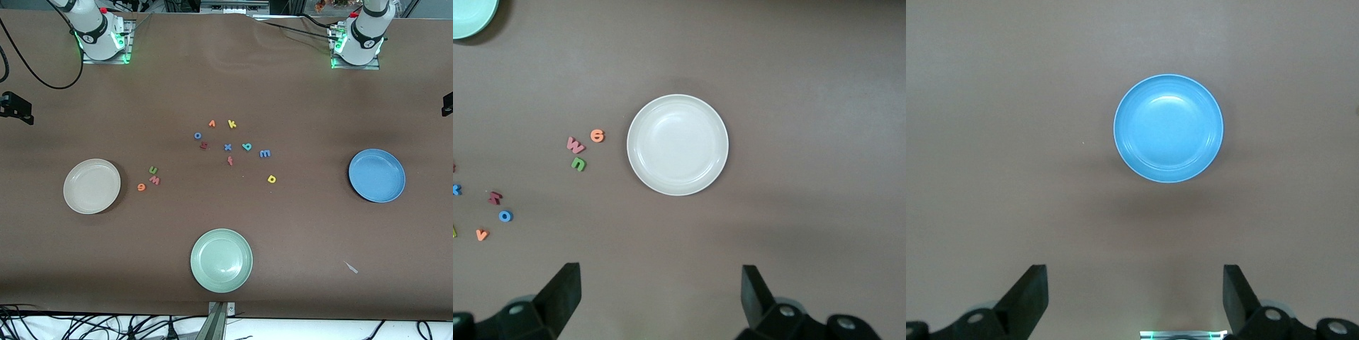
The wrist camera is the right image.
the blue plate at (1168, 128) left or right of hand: right
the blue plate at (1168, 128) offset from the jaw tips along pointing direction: 40.0 centimeters
